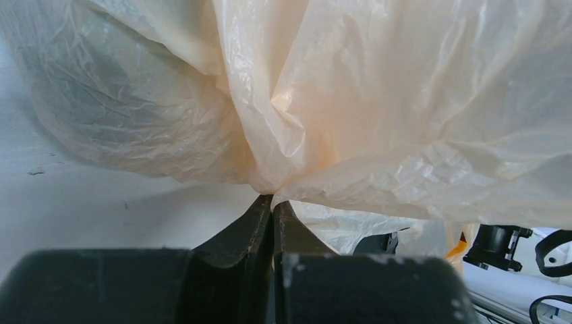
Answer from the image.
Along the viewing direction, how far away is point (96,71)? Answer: 107 mm
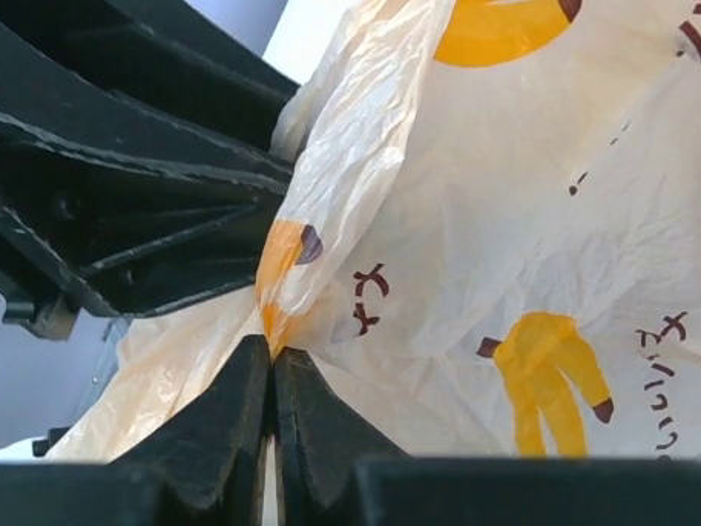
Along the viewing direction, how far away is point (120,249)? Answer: 160 mm
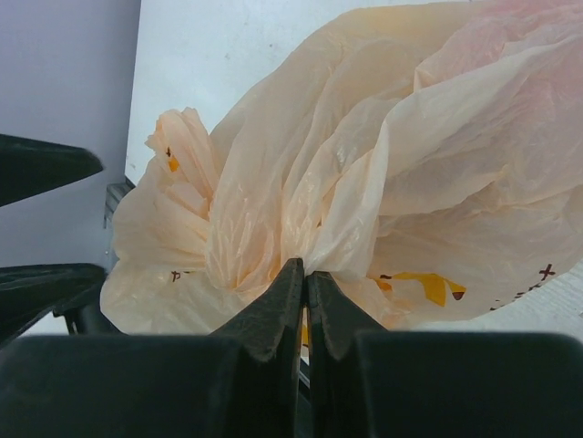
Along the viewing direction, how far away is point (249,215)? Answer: 157 mm
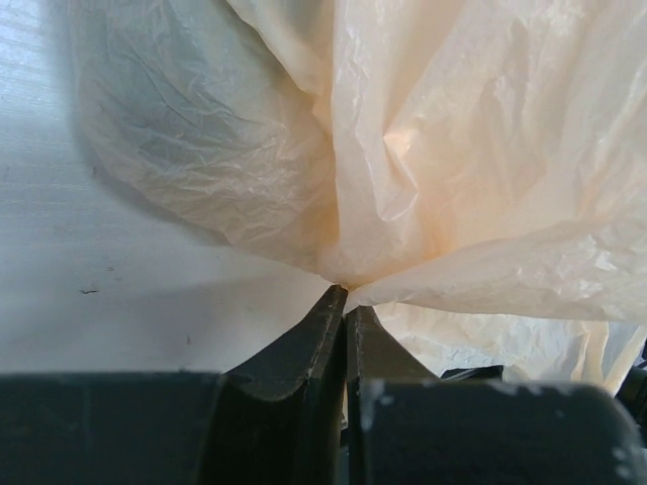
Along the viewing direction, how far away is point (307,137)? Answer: 162 mm
